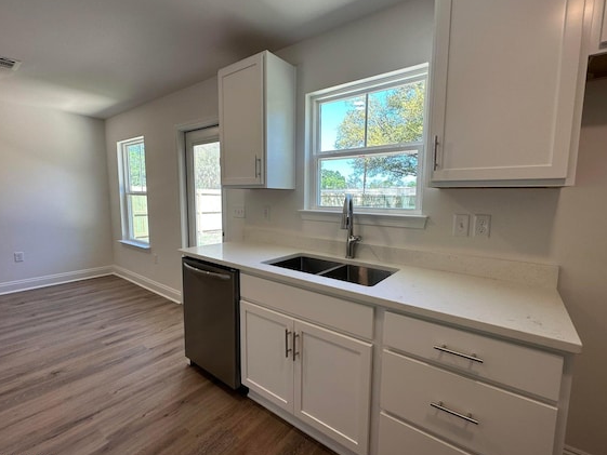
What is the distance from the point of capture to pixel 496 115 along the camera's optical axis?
115cm

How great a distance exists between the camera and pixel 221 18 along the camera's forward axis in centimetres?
187

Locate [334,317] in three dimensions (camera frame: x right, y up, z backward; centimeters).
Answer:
(15, -43, -136)

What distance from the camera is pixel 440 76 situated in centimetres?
127

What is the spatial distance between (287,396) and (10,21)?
291cm

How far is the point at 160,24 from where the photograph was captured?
196 centimetres

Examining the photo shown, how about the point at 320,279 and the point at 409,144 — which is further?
the point at 409,144

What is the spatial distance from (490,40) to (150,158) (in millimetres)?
3697

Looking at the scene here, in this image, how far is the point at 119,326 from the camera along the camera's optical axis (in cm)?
295

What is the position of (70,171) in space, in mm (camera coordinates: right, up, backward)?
(-3311, 807, -4307)

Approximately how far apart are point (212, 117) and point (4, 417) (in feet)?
8.52

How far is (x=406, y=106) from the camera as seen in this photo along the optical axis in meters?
1.75

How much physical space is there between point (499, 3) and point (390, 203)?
1067mm

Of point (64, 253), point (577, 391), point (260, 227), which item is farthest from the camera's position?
point (64, 253)

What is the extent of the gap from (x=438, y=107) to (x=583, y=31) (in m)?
0.51

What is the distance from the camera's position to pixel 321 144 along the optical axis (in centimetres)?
216

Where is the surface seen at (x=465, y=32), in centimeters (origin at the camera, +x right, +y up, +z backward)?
(70, 84, -120)

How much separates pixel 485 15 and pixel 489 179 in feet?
2.23

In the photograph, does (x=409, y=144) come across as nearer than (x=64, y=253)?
Yes

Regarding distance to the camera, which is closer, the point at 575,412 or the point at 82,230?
the point at 575,412

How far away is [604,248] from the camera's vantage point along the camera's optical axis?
119 centimetres

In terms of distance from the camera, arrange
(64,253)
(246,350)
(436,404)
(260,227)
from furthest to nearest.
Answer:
(64,253), (260,227), (246,350), (436,404)

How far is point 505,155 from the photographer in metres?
1.14
